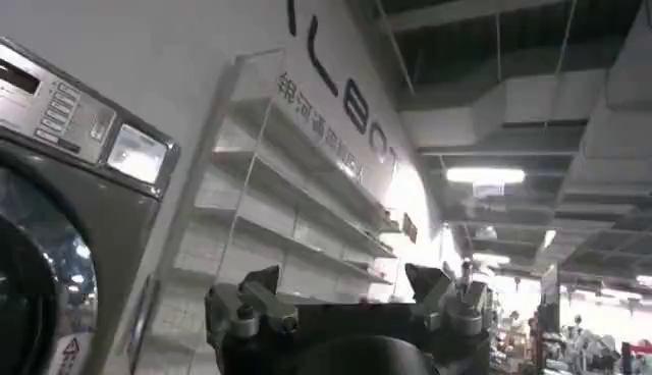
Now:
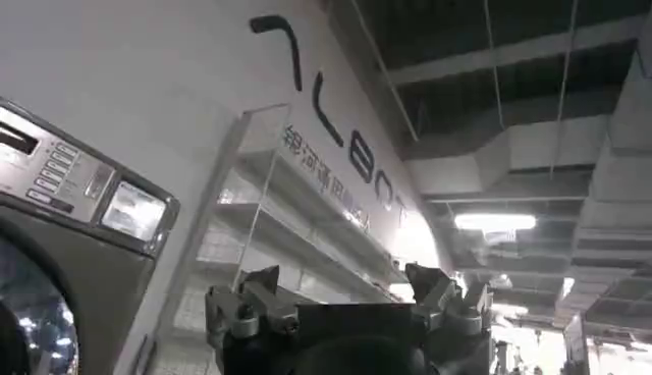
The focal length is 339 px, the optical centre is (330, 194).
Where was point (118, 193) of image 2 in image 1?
[121, 135]
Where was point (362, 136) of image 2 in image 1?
[357, 85]
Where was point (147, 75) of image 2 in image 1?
[133, 14]
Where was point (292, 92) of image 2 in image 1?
[286, 36]
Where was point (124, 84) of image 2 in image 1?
[110, 23]
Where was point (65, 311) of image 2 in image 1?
[82, 247]
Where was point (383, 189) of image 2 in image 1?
[377, 140]
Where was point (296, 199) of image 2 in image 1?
[291, 148]
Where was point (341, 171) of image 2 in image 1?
[336, 122]
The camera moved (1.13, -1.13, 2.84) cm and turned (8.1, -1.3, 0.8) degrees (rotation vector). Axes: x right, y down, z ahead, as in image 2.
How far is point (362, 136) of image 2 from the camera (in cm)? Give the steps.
In image 1: (357, 85)
Lens distortion: small
Without the rotation = (357, 85) rotated by (-8.1, 1.3, -0.8) degrees = (363, 135)
Shift in x = 363 − 362 = 1 px, too small to triangulate
Estimated depth ≈ 391.1 cm
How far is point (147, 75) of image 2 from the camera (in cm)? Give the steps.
In image 1: (133, 14)
Lens distortion: small
Without the rotation = (133, 14) rotated by (-8.1, 1.3, -0.8) degrees = (153, 76)
Shift in x = 153 − 147 = 6 px, too small to triangulate
Estimated depth ≈ 166.2 cm
